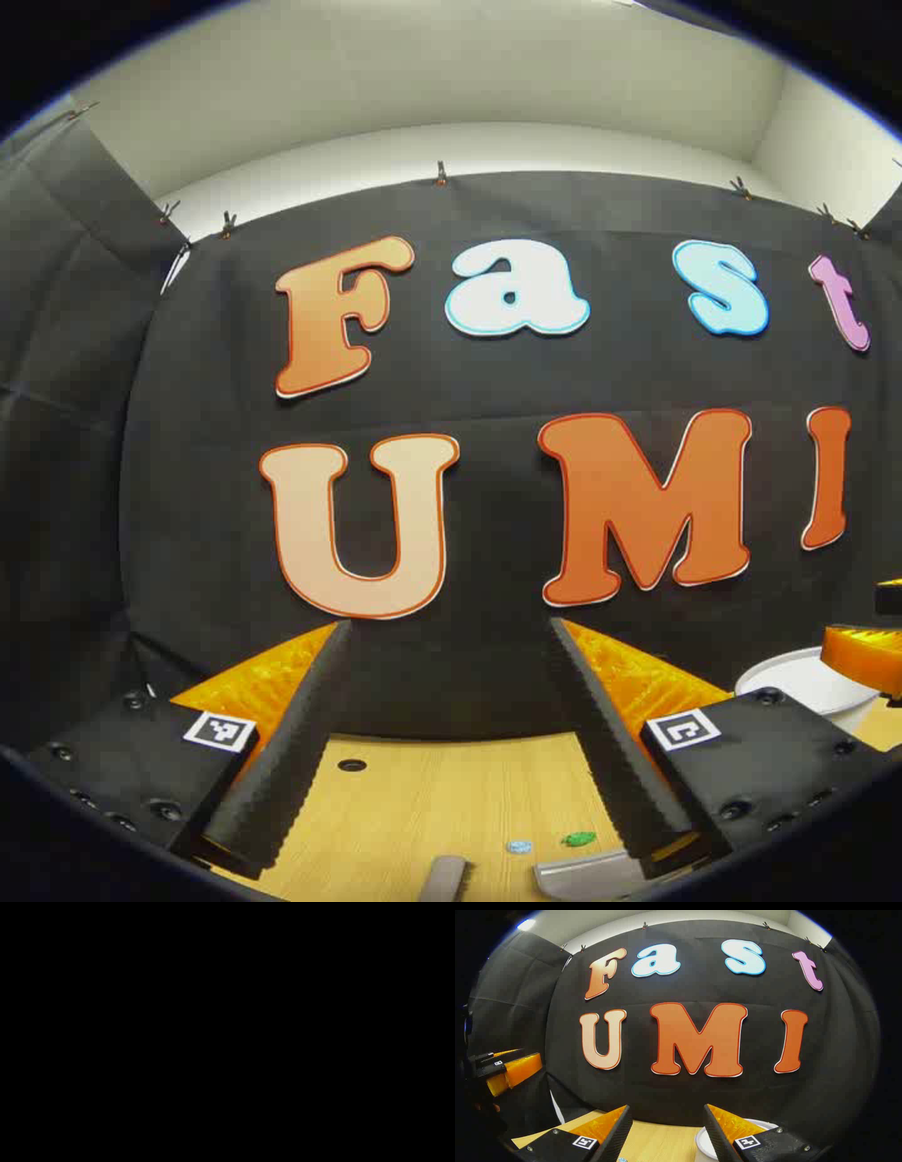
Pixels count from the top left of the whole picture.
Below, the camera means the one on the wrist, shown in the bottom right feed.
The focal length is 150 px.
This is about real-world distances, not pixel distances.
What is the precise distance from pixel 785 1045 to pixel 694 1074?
0.42 m

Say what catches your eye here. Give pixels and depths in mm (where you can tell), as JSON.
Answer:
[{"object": "light wooden desktop", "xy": [663, 1149], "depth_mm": 427}, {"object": "blue scrap", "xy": [622, 1160]}]

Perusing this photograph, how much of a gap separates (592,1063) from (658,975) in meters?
0.60

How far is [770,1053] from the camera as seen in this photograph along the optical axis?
1.637ft

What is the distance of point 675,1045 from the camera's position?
1.838ft

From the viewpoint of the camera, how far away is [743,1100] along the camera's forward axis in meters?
0.53

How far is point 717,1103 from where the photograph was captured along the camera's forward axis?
554 mm

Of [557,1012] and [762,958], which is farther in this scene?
[557,1012]

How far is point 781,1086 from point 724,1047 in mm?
367

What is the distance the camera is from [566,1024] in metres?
0.67

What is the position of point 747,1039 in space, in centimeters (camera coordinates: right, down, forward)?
(27.1, 0.9, 51.2)

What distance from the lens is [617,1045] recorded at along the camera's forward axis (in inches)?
23.93

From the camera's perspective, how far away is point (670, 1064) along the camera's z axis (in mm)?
564

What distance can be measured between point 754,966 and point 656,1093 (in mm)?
785

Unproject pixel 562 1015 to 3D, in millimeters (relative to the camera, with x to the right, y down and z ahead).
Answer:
(-719, -164, 671)

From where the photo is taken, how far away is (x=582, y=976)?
67.0cm
